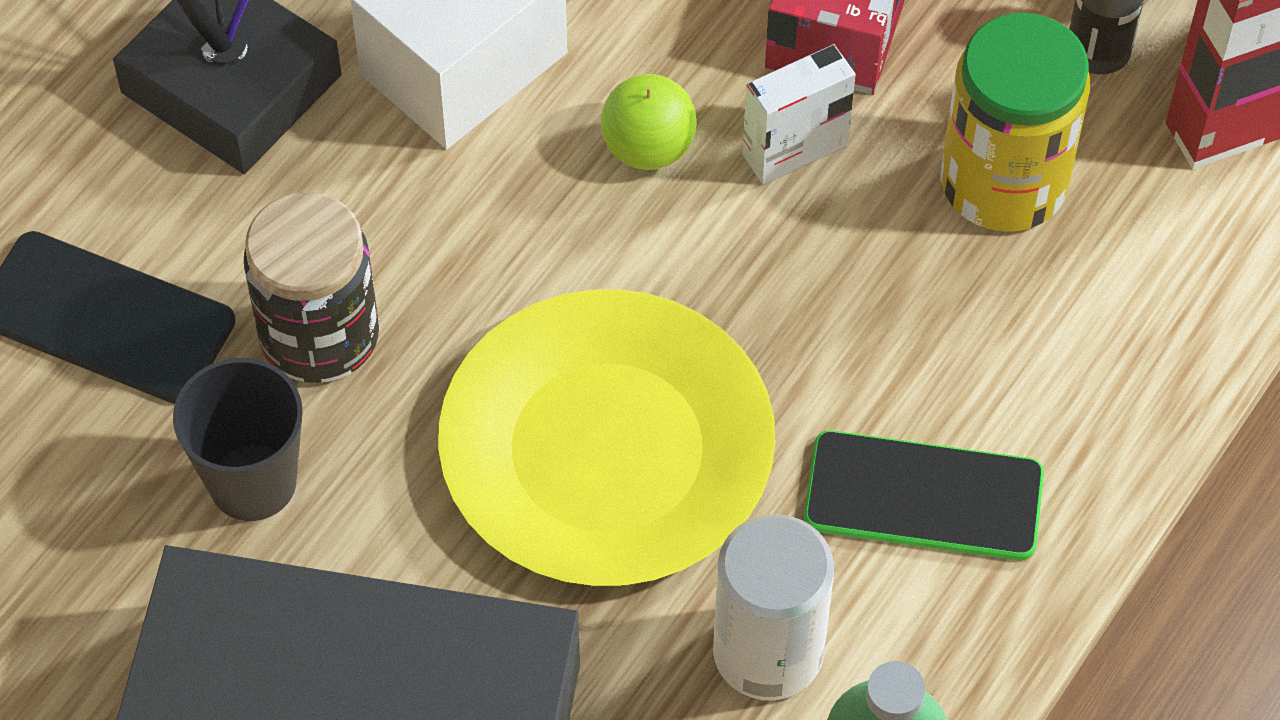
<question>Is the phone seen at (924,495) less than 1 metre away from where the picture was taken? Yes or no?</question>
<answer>No</answer>
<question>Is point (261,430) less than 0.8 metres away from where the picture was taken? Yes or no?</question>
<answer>No</answer>
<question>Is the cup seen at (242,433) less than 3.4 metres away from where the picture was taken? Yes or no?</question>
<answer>Yes</answer>
